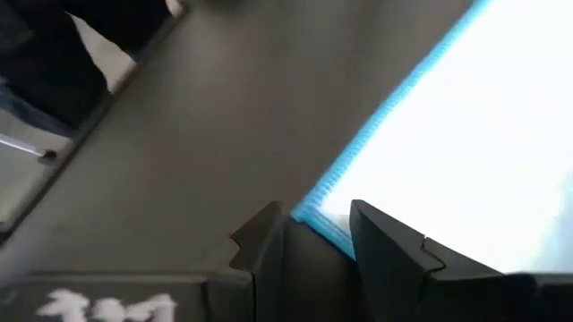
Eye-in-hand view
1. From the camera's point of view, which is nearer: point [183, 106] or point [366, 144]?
point [366, 144]
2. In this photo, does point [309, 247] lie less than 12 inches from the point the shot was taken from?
yes
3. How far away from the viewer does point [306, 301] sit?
4.5 inches
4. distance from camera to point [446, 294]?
2.0 inches
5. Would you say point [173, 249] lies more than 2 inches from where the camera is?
yes
